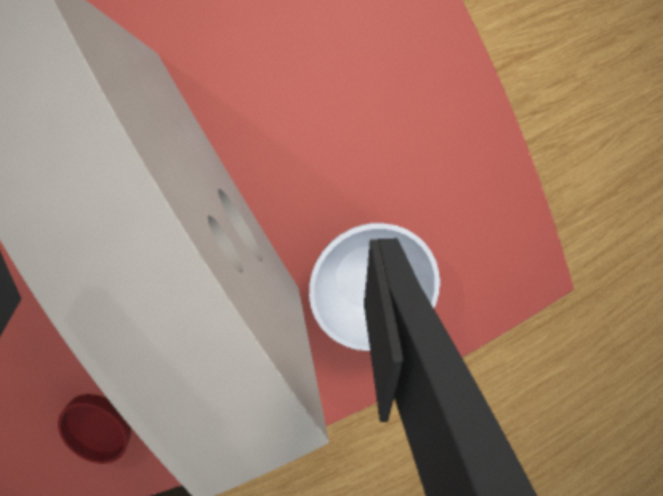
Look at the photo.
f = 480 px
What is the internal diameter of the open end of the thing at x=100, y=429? 53 mm.
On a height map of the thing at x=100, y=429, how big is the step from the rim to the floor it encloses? 12 mm.
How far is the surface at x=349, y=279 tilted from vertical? 90°.
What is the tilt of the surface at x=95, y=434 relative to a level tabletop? 0°.
